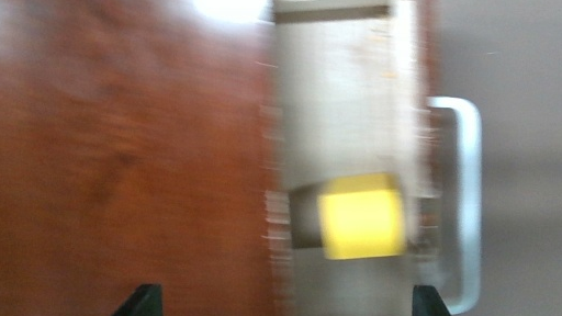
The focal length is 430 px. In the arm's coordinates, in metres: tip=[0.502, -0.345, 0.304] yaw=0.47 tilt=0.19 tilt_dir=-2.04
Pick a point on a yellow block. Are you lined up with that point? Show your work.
Yellow block: pixel (361, 216)
Spot straight below the gripper: (348, 135)
Error right in the picture ≈ 0.022 m
Error up in the picture ≈ -0.020 m
Picture right, in the arm's axes = (cos(yaw), sin(yaw)) = (cos(0.47), sin(0.47)) = (0.892, 0.453)
Picture up, in the arm's axes = (-sin(yaw), cos(yaw)) = (-0.453, 0.892)
Move = error right * picture right + error up * picture up = 0.022 * (0.892, 0.453) + (-0.020) * (-0.453, 0.892) = (0.029, -0.008) m
New position = tip + move = (0.502, -0.345) + (0.029, -0.008) = (0.531, -0.353) m
Length of the move = sqrt(0.029^2 + (-0.008)^2) = 0.030 m
Lined up (within 0.02 m)? 0.030 >= 0.02, so no
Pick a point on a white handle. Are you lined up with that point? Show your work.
White handle: pixel (469, 151)
Spot straight below the gripper: (348, 135)
Error right in the picture ≈ 0.126 m
Error up in the picture ≈ -0.016 m
Picture right, in the arm's axes = (cos(yaw), sin(yaw)) = (cos(0.47), sin(0.47)) = (0.892, 0.453)
Picture up, in the arm's axes = (-sin(yaw), cos(yaw)) = (-0.453, 0.892)
Move = error right * picture right + error up * picture up = 0.126 * (0.892, 0.453) + (-0.016) * (-0.453, 0.892) = (0.120, 0.043) m
New position = tip + move = (0.502, -0.345) + (0.120, 0.043) = (0.622, -0.302) m
Length of the move = sqrt(0.120^2 + 0.043^2) = 0.127 m
Lined up (within 0.02 m)? 0.127 >= 0.02, so no
